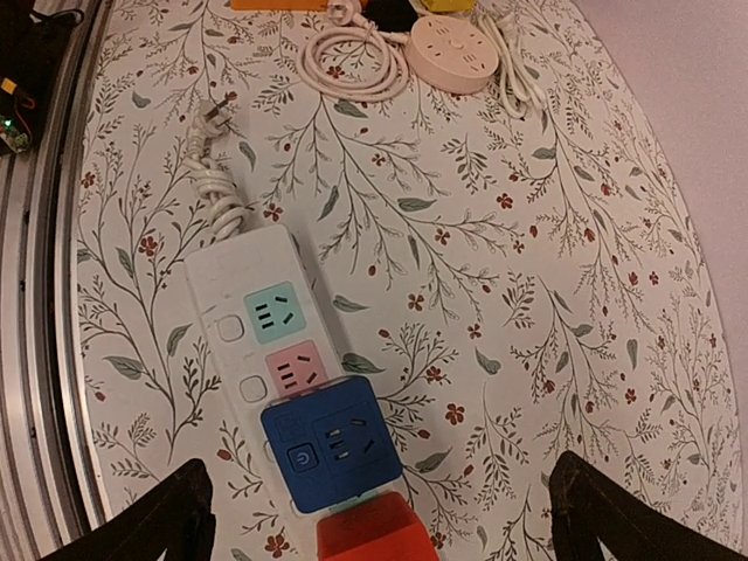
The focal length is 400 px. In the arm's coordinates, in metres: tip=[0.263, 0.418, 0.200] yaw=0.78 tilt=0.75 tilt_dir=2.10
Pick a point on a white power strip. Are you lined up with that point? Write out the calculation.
White power strip: pixel (263, 326)
Where the gripper would land, going straight down: (336, 441)
Gap right in the picture ~ -0.041 m
Gap up in the picture ~ 0.067 m
Picture right, in the arm's axes = (cos(yaw), sin(yaw)) = (cos(0.78), sin(0.78)) = (0.711, 0.703)
Picture up, in the arm's axes = (-sin(yaw), cos(yaw)) = (-0.703, 0.711)
Move = gap right * picture right + gap up * picture up = -0.041 * (0.711, 0.703) + 0.067 * (-0.703, 0.711) = (-0.076, 0.019) m
Target = tip + move = (0.263, 0.418) + (-0.076, 0.019) = (0.187, 0.437) m
Distance to move = sqrt((-0.076)**2 + 0.019**2) = 0.078 m
Lined up (within 0.02 m)? 0.078 >= 0.02, so no
